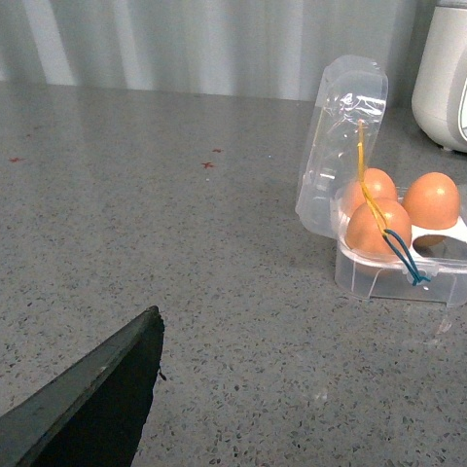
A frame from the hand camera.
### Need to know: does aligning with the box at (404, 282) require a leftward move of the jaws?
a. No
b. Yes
a

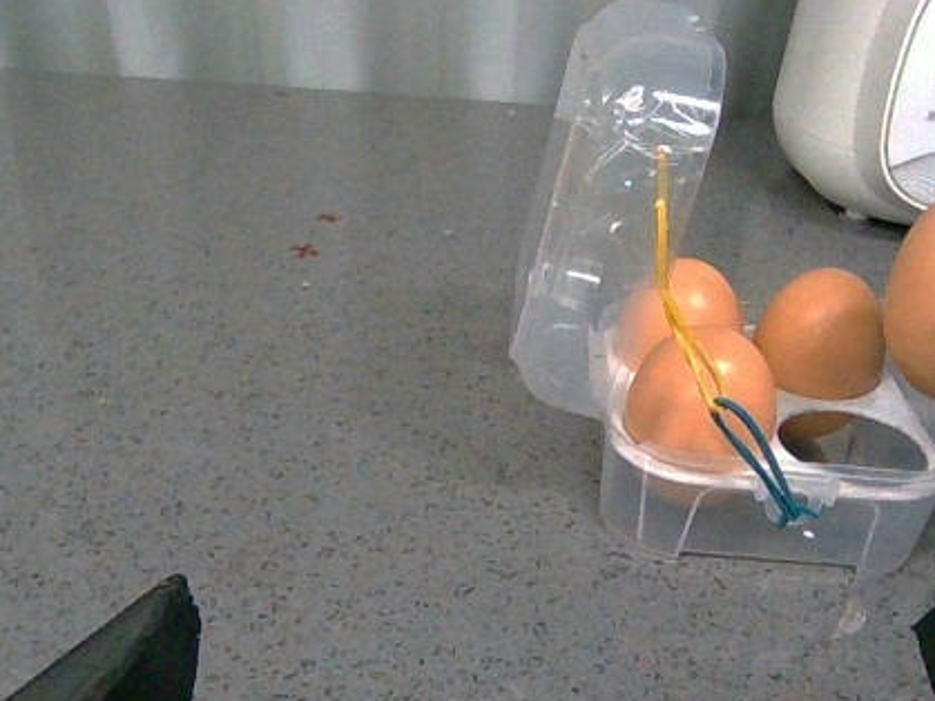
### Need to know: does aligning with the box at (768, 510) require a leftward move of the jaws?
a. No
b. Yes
a

